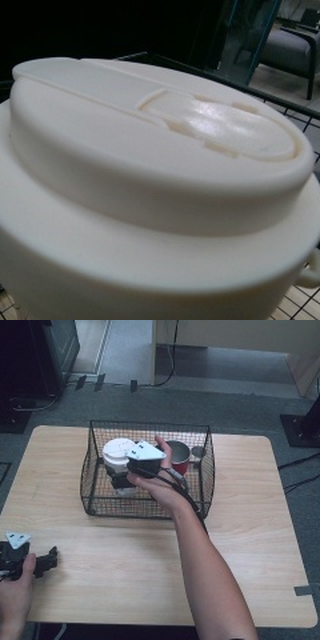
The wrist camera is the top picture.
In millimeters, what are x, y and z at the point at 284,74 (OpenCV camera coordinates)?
(1326, -931, 3362)

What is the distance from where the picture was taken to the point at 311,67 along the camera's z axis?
2.738m

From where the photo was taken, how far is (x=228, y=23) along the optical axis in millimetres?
1218

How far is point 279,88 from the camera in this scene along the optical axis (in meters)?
2.900

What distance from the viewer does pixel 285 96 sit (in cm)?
274.6

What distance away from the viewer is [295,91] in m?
2.908

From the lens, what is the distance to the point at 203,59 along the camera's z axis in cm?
122.7

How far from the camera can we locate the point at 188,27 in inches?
45.32

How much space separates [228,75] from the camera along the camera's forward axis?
1.574 meters

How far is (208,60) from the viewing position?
125.2 cm
